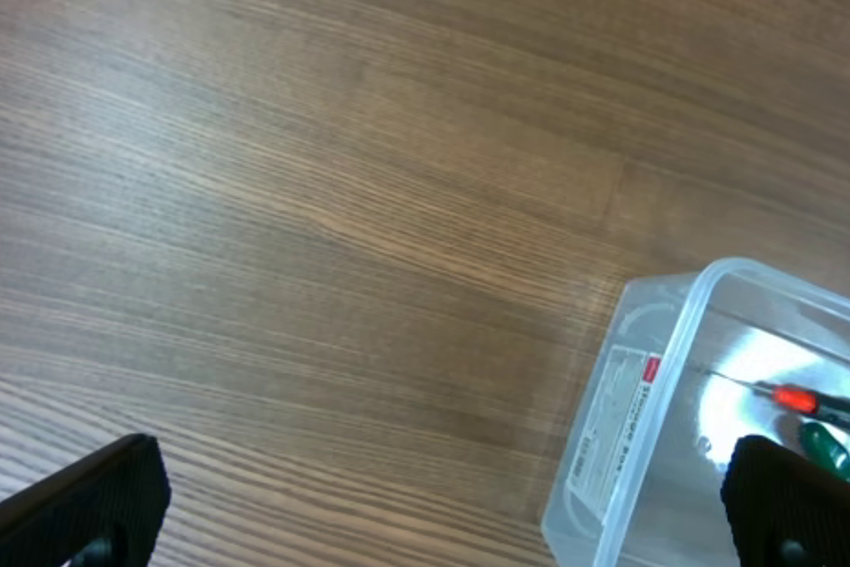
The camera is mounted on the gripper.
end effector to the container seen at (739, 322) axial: 23.9 cm
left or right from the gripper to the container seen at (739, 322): right
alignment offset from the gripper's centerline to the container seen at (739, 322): 17.8 cm to the right / 12.5 cm down
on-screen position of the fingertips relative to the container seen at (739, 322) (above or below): below
